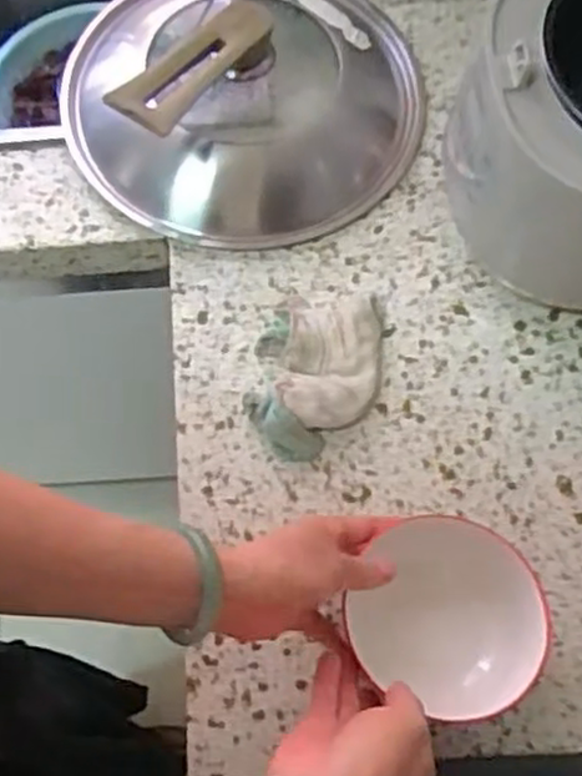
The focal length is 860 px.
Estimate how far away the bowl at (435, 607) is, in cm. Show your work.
Endpoints: (444, 515), (444, 725)
Real size ~ 13.6 cm
Apparent size = 725 - 515 = 210 px
Depth = focal length * real size / apparent size = 860 * 13.6 / 210 = 55.7 cm
